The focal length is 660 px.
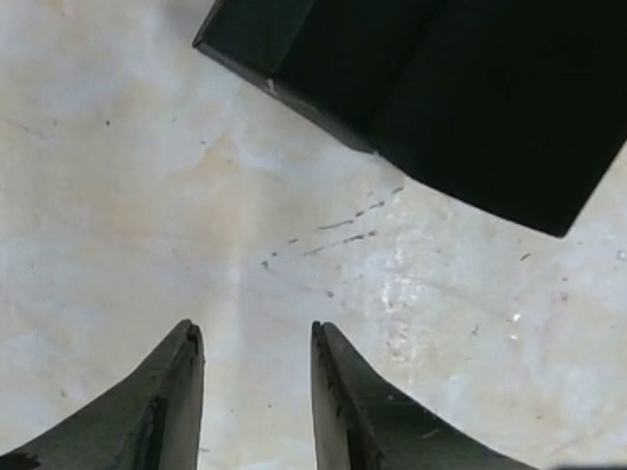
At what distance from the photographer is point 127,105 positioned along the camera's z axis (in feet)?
0.561

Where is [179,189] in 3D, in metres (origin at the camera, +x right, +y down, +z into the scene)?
(-0.037, -0.012, 0.178)

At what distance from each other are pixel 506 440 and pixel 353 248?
8.3 cm

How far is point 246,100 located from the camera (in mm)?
179

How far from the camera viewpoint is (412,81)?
0.161 m

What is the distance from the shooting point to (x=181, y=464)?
9.8cm

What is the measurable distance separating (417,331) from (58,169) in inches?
4.48

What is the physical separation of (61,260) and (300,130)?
0.074 m

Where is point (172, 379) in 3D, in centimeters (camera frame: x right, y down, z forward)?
(-2.3, 2.4, 10.6)

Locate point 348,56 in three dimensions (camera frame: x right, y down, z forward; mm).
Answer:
(8, -41, 155)

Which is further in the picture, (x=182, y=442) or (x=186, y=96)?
(x=186, y=96)

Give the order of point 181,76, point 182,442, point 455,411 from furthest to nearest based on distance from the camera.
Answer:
point 455,411, point 181,76, point 182,442

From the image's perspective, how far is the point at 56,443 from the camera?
0.079 meters

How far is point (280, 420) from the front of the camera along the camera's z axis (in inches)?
7.70

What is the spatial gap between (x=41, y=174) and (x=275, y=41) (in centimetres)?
7.2

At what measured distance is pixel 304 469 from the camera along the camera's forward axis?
0.200 metres

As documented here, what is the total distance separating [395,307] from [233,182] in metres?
0.061

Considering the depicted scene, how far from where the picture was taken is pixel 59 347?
176 mm

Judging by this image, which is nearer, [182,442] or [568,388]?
[182,442]

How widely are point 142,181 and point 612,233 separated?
144mm

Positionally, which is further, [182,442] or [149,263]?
[149,263]

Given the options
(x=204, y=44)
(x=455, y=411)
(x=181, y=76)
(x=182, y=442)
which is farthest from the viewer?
(x=455, y=411)

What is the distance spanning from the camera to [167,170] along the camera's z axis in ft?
0.578
